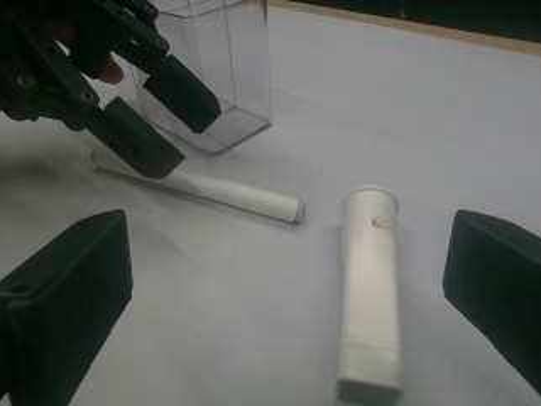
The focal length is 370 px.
**Which of the spot at 225,148 or the spot at 43,68 is the shorter distance from the camera? Answer in a sentence.**
Pretty sure it's the spot at 43,68.

**Estimate depth: the spot at 32,197. [cm] Tell me briefly.**
About 21.6 centimetres.

**dist the chunky white plastic cap tube at 371,293 to the spot at 284,195? [cm] Tell me briefly.**
About 7.3 centimetres apart.

**Figure out whether the chunky white plastic cap tube at 371,293 or the spot at 284,195 is nearer the camera. Answer in a sentence.**
The chunky white plastic cap tube at 371,293 is in front.

**For this image, determine the depth of the spot at 423,232. [cm] Tell me briefly.**
Looks like 18.5 centimetres.

